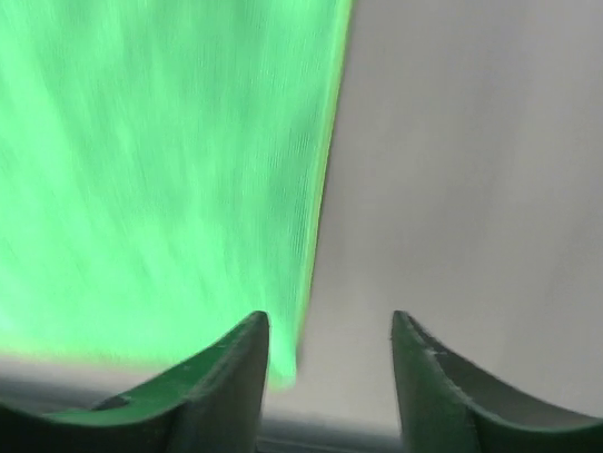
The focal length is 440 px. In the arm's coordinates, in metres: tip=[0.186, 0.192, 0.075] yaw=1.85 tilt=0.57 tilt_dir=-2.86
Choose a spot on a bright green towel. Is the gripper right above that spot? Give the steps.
Bright green towel: pixel (158, 120)
Where the gripper would land: (330, 260)
Offset right in the picture ≈ -0.076 m
Offset up in the picture ≈ 0.064 m
Picture right, in the arm's axes = (cos(yaw), sin(yaw)) = (cos(1.85), sin(1.85)) = (-0.276, 0.961)
Picture up, in the arm's axes = (-sin(yaw), cos(yaw)) = (-0.961, -0.276)
Move = offset right × picture right + offset up × picture up = -0.076 × (-0.276, 0.961) + 0.064 × (-0.961, -0.276) = (-0.041, -0.091) m
Goal = tip + move = (0.186, 0.192) + (-0.041, -0.091) = (0.145, 0.101) m
Distance to move = √((-0.041)² + (-0.091)²) = 0.100 m
Lined up (within 0.02 m)? 0.100 ≥ 0.02, so no
